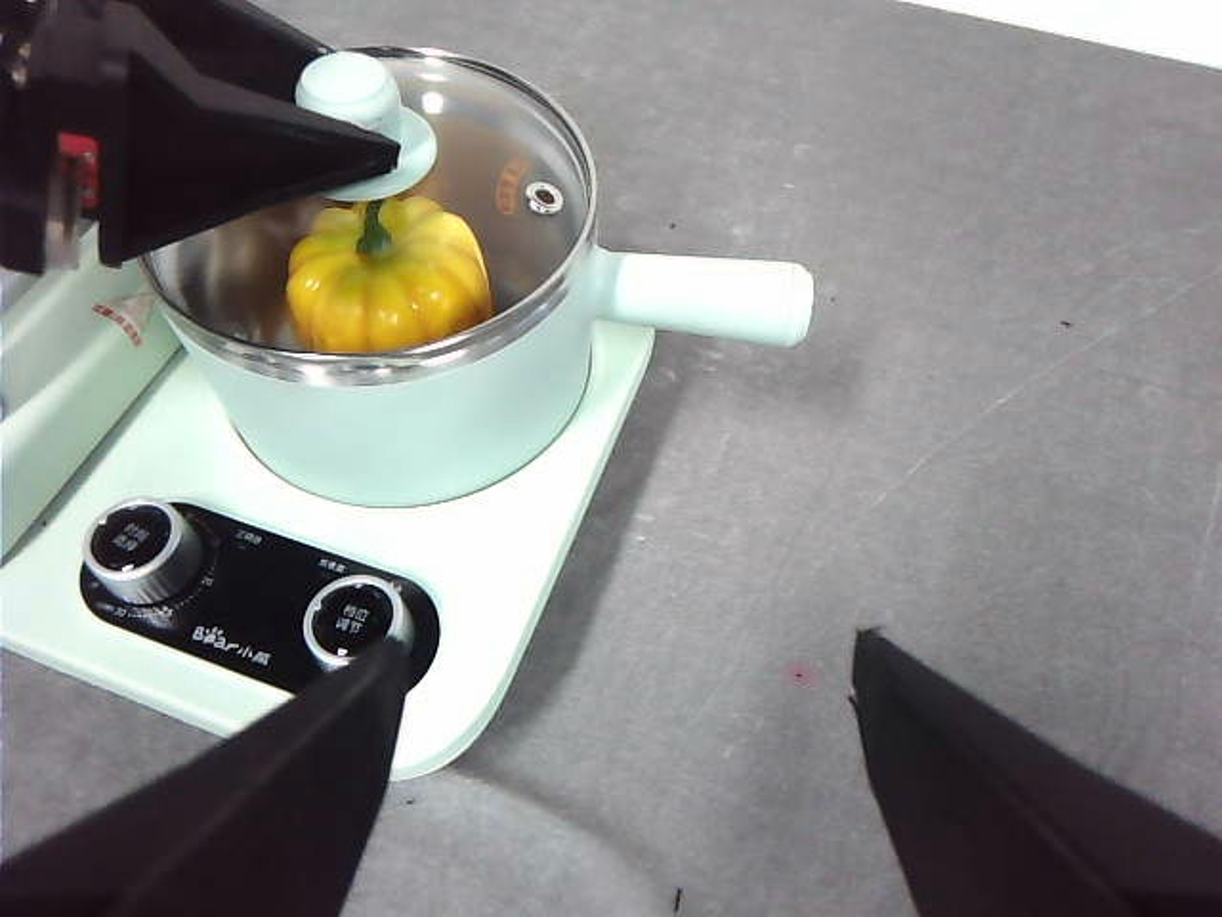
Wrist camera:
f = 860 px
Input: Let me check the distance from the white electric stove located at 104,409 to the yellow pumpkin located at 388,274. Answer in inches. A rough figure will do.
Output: 5
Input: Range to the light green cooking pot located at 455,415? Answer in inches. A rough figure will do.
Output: 12
